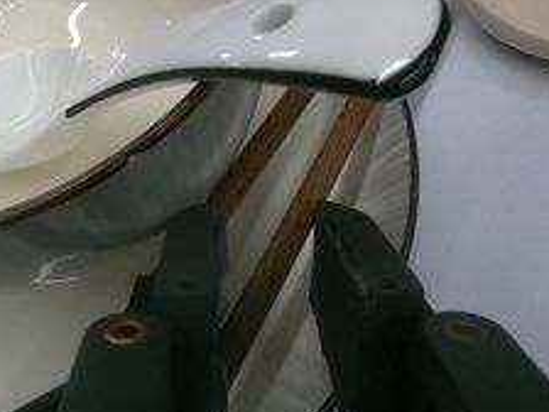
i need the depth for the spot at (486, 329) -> 2.8 inches.
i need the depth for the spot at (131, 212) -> 3.4 inches.
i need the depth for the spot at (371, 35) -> 2.5 inches.
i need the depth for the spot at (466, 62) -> 6.7 inches.
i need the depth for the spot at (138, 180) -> 3.1 inches.
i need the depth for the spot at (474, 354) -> 2.6 inches.
